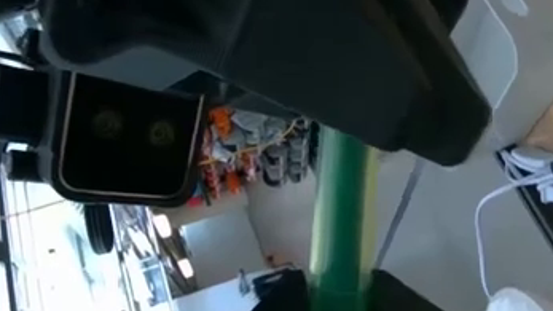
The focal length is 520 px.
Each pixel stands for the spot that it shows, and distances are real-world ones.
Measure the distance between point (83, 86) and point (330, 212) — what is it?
9.7cm

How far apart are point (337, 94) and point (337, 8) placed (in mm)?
13

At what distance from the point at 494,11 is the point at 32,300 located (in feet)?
12.22

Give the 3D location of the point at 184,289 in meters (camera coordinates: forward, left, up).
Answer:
(4.290, 0.781, -1.134)

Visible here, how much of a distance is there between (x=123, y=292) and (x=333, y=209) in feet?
13.57

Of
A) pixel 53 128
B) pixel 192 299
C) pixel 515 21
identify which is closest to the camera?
pixel 53 128

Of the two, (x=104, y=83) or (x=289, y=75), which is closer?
(x=289, y=75)

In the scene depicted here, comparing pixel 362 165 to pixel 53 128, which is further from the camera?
pixel 53 128

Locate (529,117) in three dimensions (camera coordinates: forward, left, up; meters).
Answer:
(0.506, -0.250, 0.037)

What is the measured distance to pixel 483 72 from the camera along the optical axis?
1.958 feet

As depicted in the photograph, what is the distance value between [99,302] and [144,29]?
4.05 metres

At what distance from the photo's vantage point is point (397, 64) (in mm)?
76

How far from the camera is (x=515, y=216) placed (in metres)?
0.59

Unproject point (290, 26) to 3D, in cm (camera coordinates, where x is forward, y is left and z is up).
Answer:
(8.3, -0.2, 2.0)

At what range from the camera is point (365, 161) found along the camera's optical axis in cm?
9.1

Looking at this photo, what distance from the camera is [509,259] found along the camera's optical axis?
629 millimetres

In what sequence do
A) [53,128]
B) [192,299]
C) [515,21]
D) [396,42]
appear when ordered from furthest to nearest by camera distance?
[192,299]
[515,21]
[53,128]
[396,42]

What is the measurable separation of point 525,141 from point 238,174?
3.15m

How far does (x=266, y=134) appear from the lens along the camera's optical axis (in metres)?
3.09

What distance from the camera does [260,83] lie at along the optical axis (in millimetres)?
88

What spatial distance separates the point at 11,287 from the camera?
327.5 centimetres

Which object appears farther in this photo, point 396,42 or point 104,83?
point 104,83

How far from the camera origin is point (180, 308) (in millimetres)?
4219
